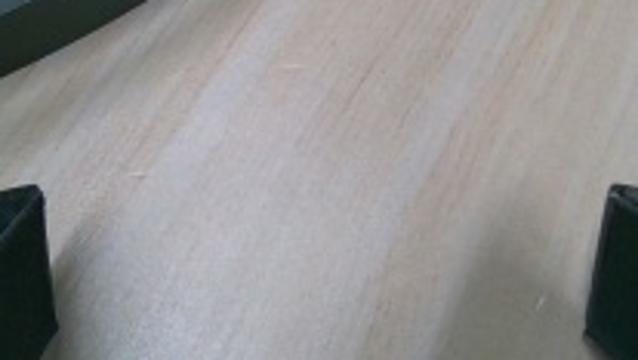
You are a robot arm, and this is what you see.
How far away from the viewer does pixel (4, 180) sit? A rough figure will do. Roughly 0.11 m.
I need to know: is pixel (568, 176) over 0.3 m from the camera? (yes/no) No.
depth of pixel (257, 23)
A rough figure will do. Roughly 0.13 m.
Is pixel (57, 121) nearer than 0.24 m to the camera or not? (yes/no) Yes.
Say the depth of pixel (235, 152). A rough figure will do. Roughly 0.12 m.
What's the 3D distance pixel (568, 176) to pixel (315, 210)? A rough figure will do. Roughly 0.04 m.
